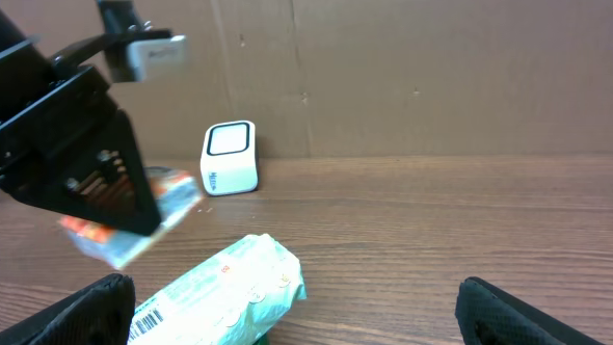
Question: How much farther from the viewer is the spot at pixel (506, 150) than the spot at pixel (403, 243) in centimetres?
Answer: Just about 16.9 centimetres.

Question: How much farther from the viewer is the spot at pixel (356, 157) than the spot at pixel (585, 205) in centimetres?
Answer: Just about 20.9 centimetres.

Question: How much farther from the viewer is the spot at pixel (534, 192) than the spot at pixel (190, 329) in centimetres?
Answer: Just about 26.9 centimetres.

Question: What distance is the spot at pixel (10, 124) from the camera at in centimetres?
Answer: Roughly 14.2 centimetres from the viewpoint.

